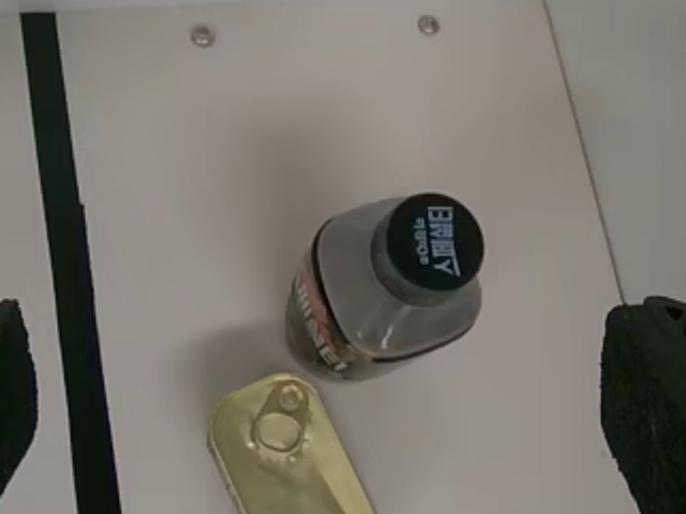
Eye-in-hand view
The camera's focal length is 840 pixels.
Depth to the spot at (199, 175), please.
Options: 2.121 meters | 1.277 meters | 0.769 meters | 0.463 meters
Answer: 0.463 meters
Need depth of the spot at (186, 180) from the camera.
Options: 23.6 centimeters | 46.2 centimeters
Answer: 46.2 centimeters
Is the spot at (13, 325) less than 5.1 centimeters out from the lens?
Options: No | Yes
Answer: No
